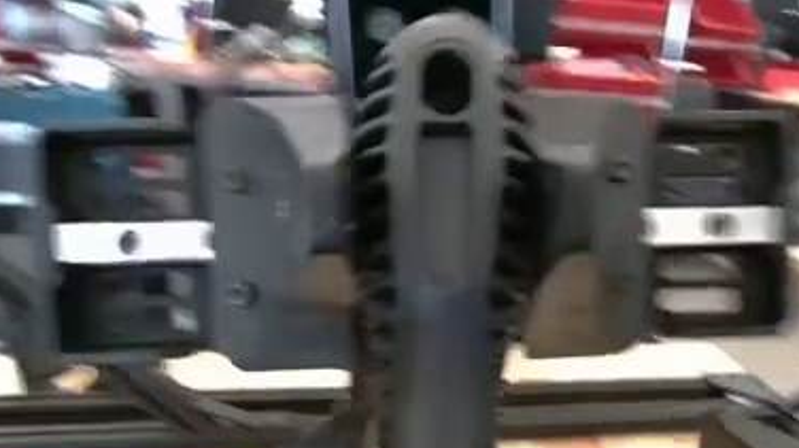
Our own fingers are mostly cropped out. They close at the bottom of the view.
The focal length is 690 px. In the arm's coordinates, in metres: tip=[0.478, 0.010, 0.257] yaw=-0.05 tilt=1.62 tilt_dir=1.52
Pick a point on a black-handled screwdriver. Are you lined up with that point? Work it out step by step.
Black-handled screwdriver: at (434, 332)
Spot straight below the gripper: (538, 430)
Offset right in the image ≈ -0.016 m
Offset up in the image ≈ -0.007 m (measured parallel to the ground, though from here the point appears above the landing spot)
Image right, in the arm's axes = (cos(yaw), sin(yaw)) = (cos(-0.05), sin(-0.05)) = (0.999, -0.050)
Image up, in the arm's axes = (-sin(yaw), cos(yaw)) = (0.050, 0.999)
Move = offset right × image right + offset up × image up = -0.016 × (0.999, -0.050) + (-0.007) × (0.050, 0.999) = (-0.016, -0.006) m
New position = tip + move = (0.478, 0.010) + (-0.016, -0.006) = (0.462, 0.004) m
Distance to move = √((-0.016)² + (-0.006)²) = 0.017 m
Lined up (within 0.02 m)? 0.017 < 0.02, so yes
